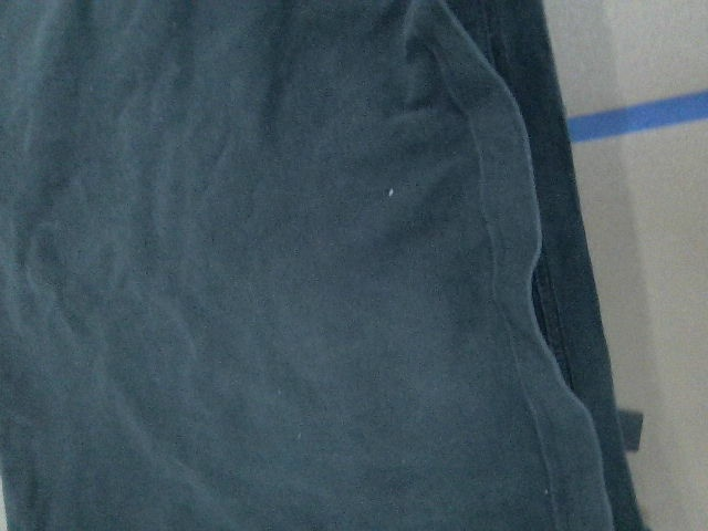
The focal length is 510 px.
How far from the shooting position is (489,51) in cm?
18.8

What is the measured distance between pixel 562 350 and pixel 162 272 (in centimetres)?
19.5

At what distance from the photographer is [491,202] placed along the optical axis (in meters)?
0.197

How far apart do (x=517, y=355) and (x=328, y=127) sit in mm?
121

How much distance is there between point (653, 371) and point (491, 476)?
7.6cm

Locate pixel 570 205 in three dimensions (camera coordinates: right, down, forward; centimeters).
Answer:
(7.9, -2.2, 18.9)

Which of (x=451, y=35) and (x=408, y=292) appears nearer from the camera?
(x=451, y=35)

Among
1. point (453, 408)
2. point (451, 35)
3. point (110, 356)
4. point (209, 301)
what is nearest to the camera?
point (451, 35)

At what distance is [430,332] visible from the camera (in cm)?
21.1

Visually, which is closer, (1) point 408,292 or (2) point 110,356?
(1) point 408,292

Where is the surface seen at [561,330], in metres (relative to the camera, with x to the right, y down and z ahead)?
(0.079, 0.025, 0.195)

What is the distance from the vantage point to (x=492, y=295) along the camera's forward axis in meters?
0.201

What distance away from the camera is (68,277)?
0.931 ft

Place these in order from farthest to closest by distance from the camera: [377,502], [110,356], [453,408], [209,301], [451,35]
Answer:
[110,356], [209,301], [377,502], [453,408], [451,35]

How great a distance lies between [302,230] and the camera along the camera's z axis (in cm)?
22.9

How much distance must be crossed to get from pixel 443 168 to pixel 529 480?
5.11 inches

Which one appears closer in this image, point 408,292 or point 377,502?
point 408,292

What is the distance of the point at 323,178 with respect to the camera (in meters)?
0.221

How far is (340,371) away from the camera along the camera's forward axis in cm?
22.9

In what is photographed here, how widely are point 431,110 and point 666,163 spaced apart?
0.284 feet

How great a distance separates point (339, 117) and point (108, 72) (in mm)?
132

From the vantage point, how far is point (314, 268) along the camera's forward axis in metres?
0.228

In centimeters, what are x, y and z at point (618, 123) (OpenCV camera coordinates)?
(9.6, -5.1, 18.6)
